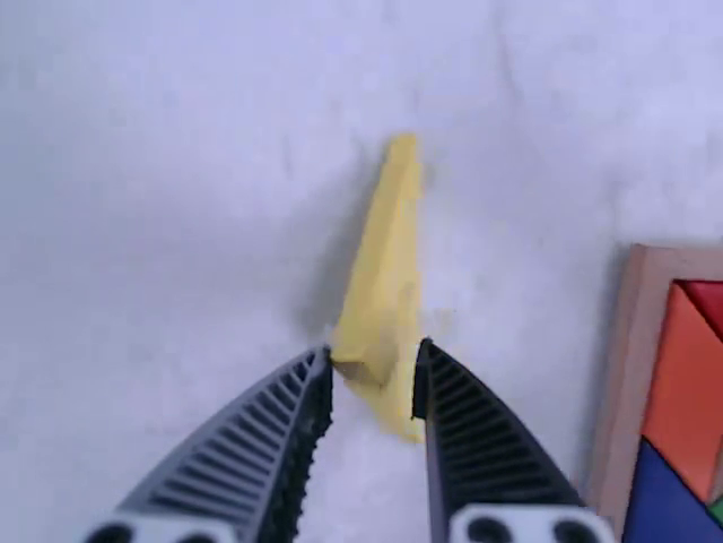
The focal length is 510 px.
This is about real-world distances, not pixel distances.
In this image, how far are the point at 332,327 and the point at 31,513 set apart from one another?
12.7cm

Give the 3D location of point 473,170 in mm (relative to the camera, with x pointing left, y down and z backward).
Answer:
(-33, -29, -148)

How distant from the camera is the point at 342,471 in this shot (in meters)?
0.173

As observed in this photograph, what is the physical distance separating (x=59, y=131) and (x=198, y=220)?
4.5 cm

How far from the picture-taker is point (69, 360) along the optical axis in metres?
0.164

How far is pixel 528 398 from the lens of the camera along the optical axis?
16.7 cm

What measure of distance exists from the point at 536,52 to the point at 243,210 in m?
0.093

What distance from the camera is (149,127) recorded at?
0.145 meters

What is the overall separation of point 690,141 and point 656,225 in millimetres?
25

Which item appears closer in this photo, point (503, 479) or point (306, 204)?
point (503, 479)

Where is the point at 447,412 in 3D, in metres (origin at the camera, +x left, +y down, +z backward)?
(-0.018, 0.028, -0.103)

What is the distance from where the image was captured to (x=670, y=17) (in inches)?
5.39

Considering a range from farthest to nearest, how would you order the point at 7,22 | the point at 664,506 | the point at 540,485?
the point at 664,506
the point at 7,22
the point at 540,485

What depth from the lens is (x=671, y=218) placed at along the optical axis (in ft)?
0.496

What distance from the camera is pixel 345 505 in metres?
0.176

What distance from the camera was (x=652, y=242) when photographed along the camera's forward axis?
0.152 m

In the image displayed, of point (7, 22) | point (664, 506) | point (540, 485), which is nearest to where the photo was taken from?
point (540, 485)

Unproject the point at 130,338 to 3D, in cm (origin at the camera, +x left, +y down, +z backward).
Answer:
(7.3, 2.1, -16.2)

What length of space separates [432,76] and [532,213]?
4.9cm

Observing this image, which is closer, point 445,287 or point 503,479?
point 503,479

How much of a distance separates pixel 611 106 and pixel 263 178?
10.0cm

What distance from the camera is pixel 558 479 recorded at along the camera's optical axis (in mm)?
85

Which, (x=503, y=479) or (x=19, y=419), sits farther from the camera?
(x=19, y=419)
